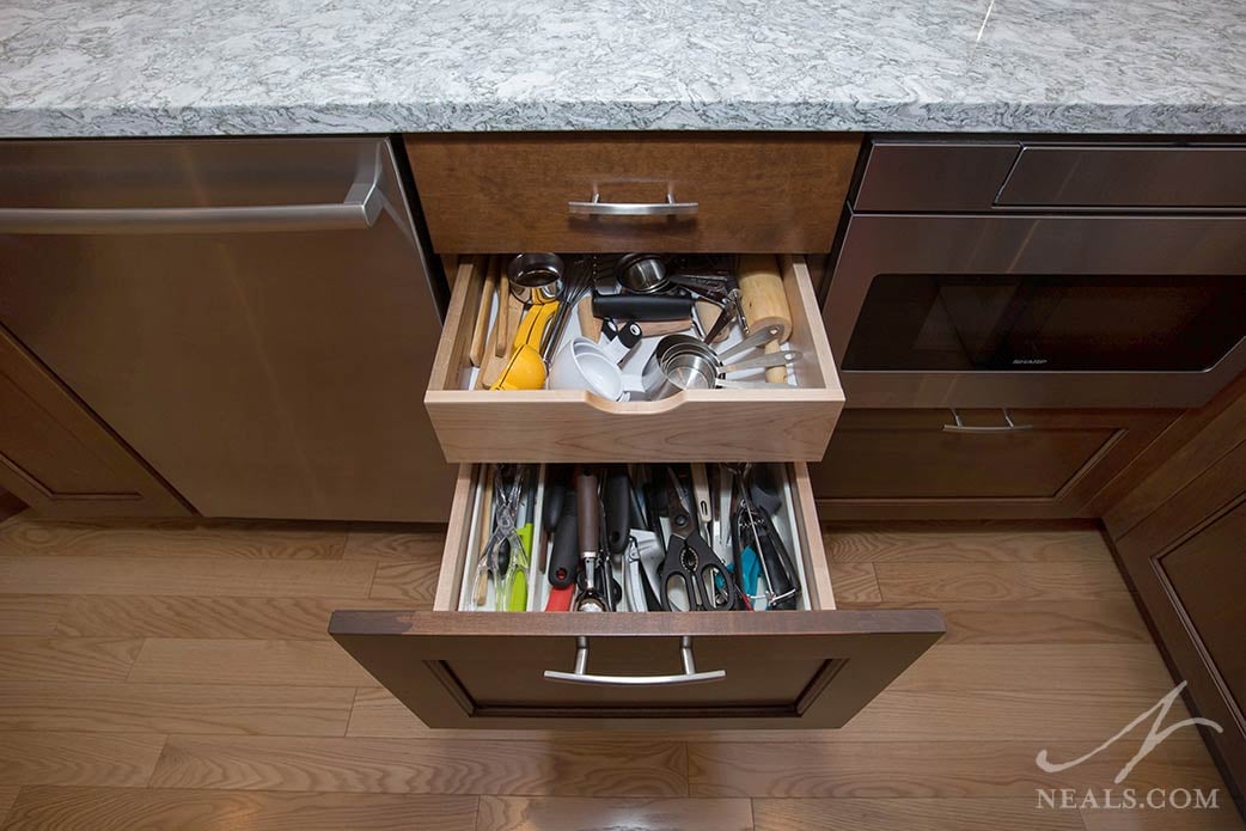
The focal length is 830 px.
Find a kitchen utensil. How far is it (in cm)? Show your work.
Pixel: (764, 544)
Endpoints: (732, 465), (791, 609)
Apparent span = sqrt((791 - 732)^2 + (609 - 465)^2) = 156 px
True span: about 14.7 cm
Depth = focal length * true span / apparent span = 830 * 14.7 / 156 = 78.2 cm
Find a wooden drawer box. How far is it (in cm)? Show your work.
Pixel: (633, 643)
Endpoints: (329, 628), (938, 639)
Apparent span = sqrt((938 - 329)^2 + (639 - 628)^2) = 609 px
True span: about 49.3 cm
Depth = focal length * true span / apparent span = 830 * 49.3 / 609 = 67.2 cm
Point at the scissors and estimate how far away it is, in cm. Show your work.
Pixel: (691, 562)
Endpoints: (666, 469), (709, 611)
Apparent span = sqrt((709 - 666)^2 + (611 - 469)^2) = 148 px
True span: about 13.8 cm
Depth = focal length * true span / apparent span = 830 * 13.8 / 148 = 77.4 cm
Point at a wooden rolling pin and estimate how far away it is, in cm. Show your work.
Pixel: (765, 303)
Endpoints: (753, 255), (782, 382)
Apparent span = sqrt((782 - 753)^2 + (382 - 255)^2) = 130 px
True span: about 12.6 cm
Depth = focal length * true span / apparent span = 830 * 12.6 / 130 = 80.4 cm
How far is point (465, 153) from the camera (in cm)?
69.7
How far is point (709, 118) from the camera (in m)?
0.664
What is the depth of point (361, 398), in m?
0.926
